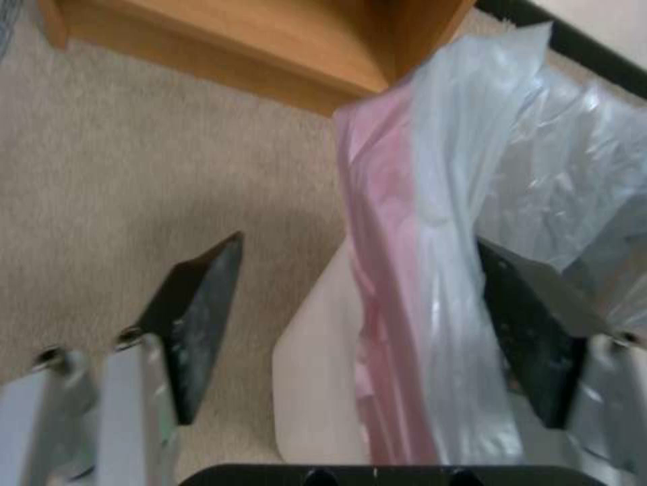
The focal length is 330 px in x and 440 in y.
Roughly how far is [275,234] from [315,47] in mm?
169

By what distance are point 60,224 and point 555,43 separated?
1.064 m

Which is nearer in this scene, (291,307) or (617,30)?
(291,307)

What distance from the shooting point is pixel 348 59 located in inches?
15.59

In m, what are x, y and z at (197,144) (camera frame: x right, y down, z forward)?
(-0.141, -0.083, 0.368)

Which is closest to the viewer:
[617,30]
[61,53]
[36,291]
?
[36,291]

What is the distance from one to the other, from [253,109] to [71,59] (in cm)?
18.9

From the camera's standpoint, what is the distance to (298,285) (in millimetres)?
377

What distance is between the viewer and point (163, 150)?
0.351 meters

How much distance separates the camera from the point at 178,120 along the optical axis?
1.204ft

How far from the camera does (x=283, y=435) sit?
0.300 metres

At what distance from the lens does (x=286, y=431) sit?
294mm

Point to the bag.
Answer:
(432, 283)

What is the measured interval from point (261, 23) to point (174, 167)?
150 millimetres

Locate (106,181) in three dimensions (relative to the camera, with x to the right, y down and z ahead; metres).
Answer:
(-0.213, -0.046, 0.322)

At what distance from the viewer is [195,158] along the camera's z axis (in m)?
0.363

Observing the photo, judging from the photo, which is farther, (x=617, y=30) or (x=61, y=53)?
(x=617, y=30)

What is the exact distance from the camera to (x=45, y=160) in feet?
1.004
